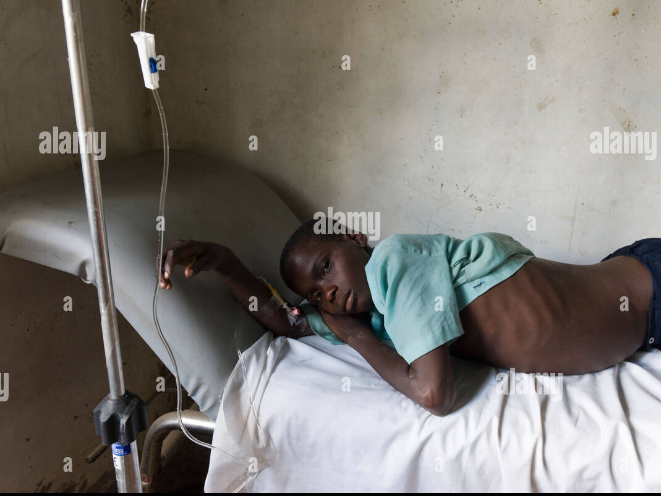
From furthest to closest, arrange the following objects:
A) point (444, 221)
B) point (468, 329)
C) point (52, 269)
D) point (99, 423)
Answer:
point (444, 221) → point (52, 269) → point (468, 329) → point (99, 423)

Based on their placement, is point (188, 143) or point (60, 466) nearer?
point (60, 466)

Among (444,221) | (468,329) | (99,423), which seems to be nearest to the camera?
(99,423)

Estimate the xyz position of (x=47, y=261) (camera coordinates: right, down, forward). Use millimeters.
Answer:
(-537, 27, 1031)

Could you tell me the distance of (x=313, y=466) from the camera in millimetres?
991

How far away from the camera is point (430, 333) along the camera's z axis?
3.23ft

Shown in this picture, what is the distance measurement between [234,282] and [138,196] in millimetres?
291

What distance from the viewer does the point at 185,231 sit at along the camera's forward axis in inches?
46.9

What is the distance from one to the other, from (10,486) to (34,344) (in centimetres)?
32

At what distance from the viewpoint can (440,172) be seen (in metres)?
1.59

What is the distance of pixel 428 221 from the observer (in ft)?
5.41

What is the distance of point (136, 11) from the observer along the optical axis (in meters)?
1.63

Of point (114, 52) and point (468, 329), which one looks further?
point (114, 52)

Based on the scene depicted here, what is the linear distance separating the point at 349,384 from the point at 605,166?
978 millimetres

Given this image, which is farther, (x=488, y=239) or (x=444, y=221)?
(x=444, y=221)

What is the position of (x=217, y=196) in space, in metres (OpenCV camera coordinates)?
(-0.29, -0.13, 1.38)

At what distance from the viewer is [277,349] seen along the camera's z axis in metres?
1.16

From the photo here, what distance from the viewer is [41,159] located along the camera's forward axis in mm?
1288

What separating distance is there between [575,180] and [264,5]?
104 cm

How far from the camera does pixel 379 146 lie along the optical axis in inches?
63.8

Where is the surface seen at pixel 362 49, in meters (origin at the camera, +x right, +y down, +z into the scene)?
(0.09, -0.58, 1.55)

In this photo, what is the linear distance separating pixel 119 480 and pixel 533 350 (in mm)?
795

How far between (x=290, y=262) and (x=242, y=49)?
2.66 feet
